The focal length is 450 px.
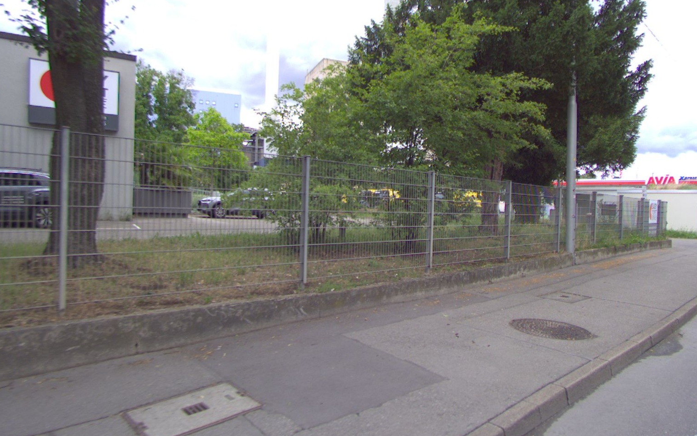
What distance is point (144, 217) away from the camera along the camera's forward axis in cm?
1662

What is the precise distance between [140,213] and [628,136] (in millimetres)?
18522

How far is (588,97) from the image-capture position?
12.0 metres

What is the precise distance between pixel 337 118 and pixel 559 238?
5.82 metres

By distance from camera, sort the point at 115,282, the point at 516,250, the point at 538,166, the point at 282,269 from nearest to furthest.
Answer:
1. the point at 115,282
2. the point at 282,269
3. the point at 516,250
4. the point at 538,166

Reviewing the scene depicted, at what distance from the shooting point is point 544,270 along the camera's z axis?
9.50m

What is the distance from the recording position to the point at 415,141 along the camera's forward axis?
9216 mm

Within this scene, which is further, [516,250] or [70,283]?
[516,250]

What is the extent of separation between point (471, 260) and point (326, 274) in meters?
3.65

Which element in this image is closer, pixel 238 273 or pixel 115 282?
pixel 115 282

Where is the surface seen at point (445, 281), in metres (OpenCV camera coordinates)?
(1.51, 0.94, 7.09)

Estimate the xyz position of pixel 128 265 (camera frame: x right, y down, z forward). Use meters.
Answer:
(-2.61, 0.54, 5.38)

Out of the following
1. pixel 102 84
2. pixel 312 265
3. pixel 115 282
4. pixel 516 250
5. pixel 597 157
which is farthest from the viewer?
pixel 597 157

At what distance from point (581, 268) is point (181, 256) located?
831cm

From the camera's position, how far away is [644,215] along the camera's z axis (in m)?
15.6

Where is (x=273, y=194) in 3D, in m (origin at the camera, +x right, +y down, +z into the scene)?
(-1.28, -0.40, 7.78)

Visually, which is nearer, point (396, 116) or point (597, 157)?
point (396, 116)

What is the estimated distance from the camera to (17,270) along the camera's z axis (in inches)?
179

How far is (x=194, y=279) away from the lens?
5334mm

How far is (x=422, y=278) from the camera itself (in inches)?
264

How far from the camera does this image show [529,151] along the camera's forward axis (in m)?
19.9

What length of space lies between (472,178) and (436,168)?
803 mm

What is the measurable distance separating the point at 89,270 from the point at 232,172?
5.87ft
